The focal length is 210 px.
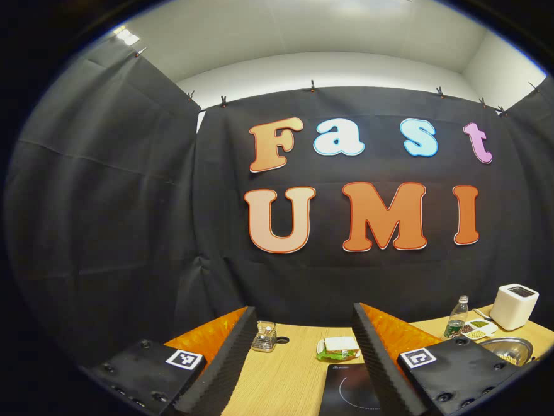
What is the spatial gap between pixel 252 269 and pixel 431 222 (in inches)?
33.08

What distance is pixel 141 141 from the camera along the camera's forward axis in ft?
2.16

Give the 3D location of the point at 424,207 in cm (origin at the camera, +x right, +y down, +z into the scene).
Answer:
(61.7, -1.3, 68.3)

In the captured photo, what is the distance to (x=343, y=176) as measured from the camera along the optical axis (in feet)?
2.71

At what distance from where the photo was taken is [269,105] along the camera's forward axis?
1058 mm

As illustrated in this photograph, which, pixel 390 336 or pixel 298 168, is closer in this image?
pixel 390 336

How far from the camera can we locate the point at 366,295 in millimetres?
701

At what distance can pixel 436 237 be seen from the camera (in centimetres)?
64.4

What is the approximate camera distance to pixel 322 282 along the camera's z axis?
2.540 ft

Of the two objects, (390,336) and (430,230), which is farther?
(430,230)

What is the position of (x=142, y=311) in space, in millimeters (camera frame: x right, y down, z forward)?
(-511, 413, 522)

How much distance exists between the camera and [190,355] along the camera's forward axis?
6.4cm

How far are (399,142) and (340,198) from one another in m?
0.43

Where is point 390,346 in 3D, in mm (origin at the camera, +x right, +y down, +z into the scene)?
(55, 80, 67)

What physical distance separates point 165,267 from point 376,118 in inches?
48.56

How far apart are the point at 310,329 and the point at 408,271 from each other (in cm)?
48.1

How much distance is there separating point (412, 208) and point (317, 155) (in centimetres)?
50.4

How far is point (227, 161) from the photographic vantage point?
105.6 centimetres

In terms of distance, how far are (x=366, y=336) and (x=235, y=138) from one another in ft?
3.81

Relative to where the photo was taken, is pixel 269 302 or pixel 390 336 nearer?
pixel 390 336

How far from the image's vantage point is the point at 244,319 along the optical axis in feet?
0.38
